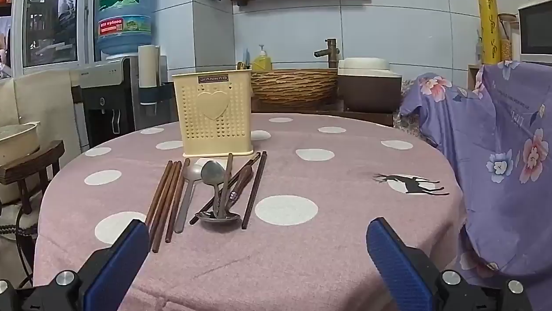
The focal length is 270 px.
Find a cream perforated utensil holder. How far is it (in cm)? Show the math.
Location: (213, 102)
Edges: (178, 116), (250, 112)
Apparent span = √((250 - 178)² + (116 - 112)²) = 72 px
Actual span ≈ 12.9 cm
Depth = focal length × actual span / apparent span = 270 × 12.9 / 72 = 48.4 cm
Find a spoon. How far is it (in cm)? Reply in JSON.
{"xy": [191, 174], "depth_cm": 39.5}
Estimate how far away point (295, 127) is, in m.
0.695
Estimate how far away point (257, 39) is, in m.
1.389
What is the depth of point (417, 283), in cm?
6.3
